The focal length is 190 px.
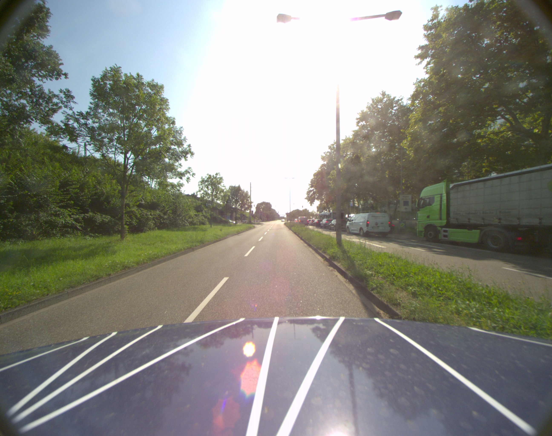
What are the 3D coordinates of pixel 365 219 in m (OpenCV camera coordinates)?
(7.02, -0.08, 15.41)

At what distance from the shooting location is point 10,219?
325 inches

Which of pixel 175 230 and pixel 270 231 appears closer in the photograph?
pixel 175 230

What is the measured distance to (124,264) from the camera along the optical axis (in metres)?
6.39

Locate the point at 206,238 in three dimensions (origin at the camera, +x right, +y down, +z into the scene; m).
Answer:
(-5.14, 1.36, 14.04)

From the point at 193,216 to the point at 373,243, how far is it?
25096 mm

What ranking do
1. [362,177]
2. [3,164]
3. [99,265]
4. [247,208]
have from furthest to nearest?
[247,208], [362,177], [3,164], [99,265]

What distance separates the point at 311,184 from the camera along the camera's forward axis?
2198 inches

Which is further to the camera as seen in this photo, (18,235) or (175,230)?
(175,230)

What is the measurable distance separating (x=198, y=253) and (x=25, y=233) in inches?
290

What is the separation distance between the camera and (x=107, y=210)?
530 inches

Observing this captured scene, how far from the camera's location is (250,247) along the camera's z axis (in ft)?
37.9

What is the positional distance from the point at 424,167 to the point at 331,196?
2800 cm

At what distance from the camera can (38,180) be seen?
1120 centimetres

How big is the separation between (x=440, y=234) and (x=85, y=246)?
19371 mm

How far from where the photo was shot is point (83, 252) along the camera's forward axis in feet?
27.0

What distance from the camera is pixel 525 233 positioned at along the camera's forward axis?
905cm

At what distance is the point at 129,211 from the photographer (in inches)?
537

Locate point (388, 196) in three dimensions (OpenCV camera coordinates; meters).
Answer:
(14.67, -3.11, 25.48)

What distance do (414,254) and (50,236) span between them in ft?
56.3

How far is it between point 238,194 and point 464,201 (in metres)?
33.9

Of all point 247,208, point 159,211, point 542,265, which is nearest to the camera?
point 542,265

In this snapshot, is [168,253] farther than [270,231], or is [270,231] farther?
[270,231]
